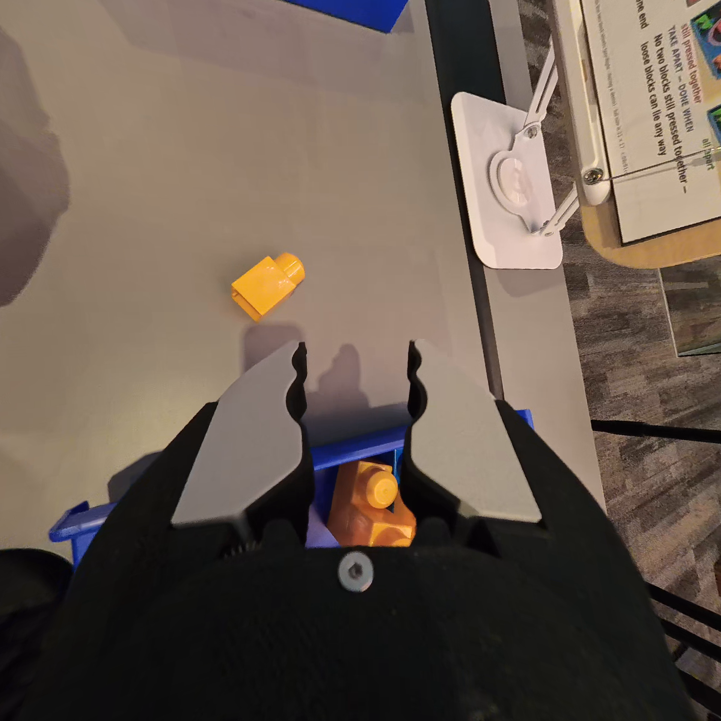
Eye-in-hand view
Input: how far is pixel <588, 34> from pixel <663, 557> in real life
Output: 2492 millimeters
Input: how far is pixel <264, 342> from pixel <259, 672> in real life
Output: 235 millimeters
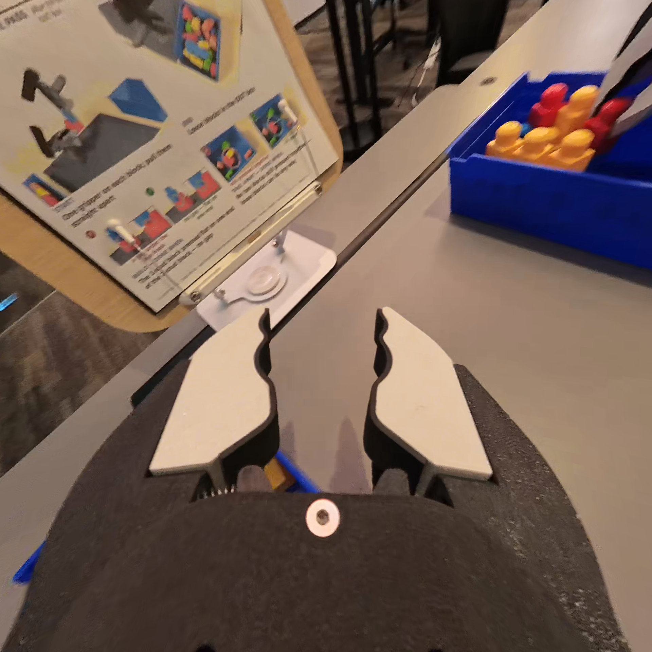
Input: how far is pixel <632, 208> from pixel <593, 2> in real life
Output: 980 millimeters
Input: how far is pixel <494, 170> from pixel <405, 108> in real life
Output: 2252 millimeters
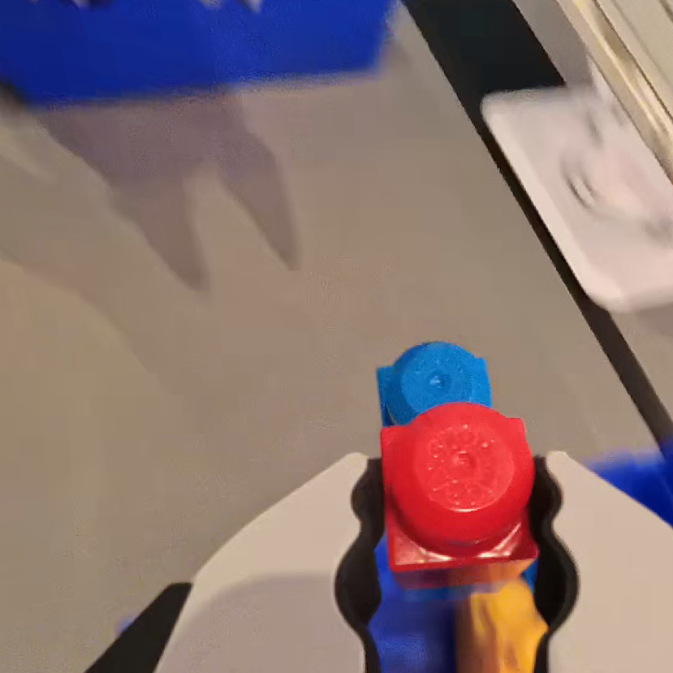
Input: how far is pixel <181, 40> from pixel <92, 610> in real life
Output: 392 millimeters
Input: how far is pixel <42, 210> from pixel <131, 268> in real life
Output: 69 millimeters
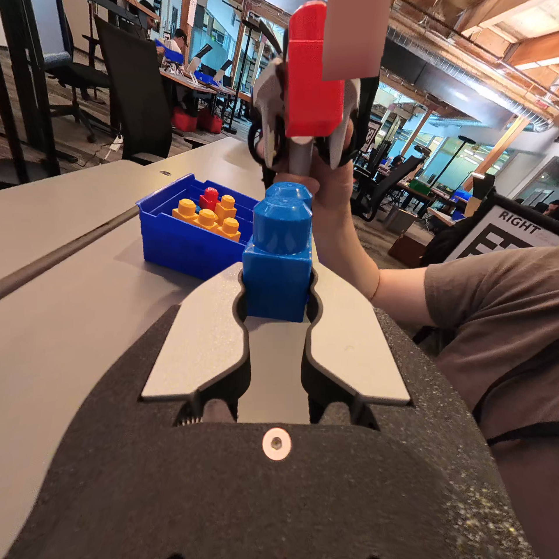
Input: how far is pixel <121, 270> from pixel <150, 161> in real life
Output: 830 millimeters
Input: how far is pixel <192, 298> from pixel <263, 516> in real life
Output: 73 millimeters
